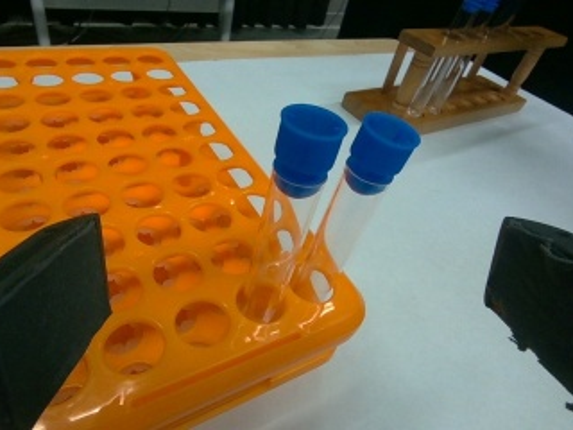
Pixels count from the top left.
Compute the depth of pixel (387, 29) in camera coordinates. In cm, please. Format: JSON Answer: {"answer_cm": 139.5}
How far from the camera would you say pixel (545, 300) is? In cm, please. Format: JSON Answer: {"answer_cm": 7.4}
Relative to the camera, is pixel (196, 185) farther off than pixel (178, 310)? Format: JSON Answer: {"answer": true}
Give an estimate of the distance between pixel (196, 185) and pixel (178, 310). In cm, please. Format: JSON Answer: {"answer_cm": 7.0}
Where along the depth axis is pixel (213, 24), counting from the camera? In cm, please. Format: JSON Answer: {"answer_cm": 216.1}
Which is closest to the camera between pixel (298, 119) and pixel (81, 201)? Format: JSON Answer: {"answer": "pixel (298, 119)"}
